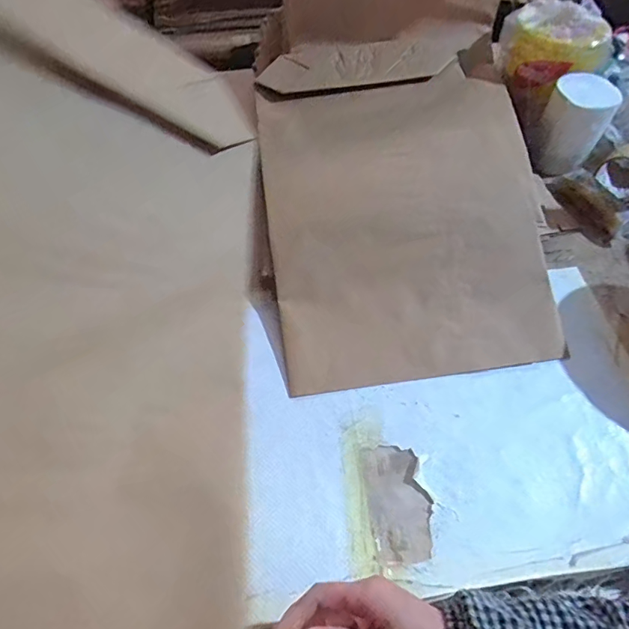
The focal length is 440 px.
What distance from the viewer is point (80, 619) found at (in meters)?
0.322

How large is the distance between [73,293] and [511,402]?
19.26 inches

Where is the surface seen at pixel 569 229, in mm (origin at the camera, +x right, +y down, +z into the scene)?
(407, -136, 709)

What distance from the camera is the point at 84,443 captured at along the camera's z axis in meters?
0.361

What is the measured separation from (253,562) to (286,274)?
350mm

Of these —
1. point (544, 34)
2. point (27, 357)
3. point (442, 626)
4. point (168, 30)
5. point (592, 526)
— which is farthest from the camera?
point (168, 30)

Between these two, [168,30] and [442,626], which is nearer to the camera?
[442,626]

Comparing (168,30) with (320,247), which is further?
(168,30)

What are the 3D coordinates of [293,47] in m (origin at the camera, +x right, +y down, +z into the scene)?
(-0.041, -0.518, 0.861)

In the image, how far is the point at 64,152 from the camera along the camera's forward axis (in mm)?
380

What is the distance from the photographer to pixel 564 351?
57.9 centimetres

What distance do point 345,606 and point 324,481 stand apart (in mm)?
159

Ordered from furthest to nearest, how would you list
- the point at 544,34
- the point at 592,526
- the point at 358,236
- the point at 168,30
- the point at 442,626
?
the point at 168,30, the point at 544,34, the point at 358,236, the point at 592,526, the point at 442,626

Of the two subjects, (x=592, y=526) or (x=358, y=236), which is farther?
(x=358, y=236)

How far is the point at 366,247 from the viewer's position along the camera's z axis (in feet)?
2.021

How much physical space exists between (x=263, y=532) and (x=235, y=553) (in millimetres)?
89

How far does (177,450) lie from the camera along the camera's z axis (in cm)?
38.7

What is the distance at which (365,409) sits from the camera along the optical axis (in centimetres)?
53.5

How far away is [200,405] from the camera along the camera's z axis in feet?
1.338

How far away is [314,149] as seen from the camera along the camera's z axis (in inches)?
26.02

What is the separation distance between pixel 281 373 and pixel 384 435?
0.147 meters

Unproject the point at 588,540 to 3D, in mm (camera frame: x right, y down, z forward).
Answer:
(281, 232, 456)

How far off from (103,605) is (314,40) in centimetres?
93.0
